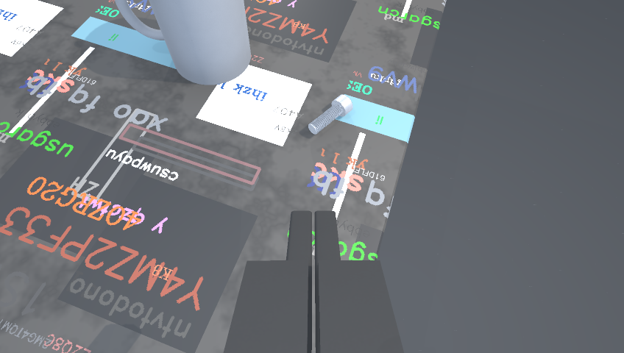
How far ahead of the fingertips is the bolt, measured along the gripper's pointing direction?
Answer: approximately 208 millimetres
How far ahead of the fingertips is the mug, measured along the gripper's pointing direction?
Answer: approximately 212 millimetres
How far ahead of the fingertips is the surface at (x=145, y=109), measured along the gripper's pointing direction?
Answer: approximately 218 millimetres
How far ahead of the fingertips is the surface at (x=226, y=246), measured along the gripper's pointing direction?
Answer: approximately 111 millimetres
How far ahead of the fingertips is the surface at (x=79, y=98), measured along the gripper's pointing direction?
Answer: approximately 225 millimetres
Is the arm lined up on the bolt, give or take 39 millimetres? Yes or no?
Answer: yes
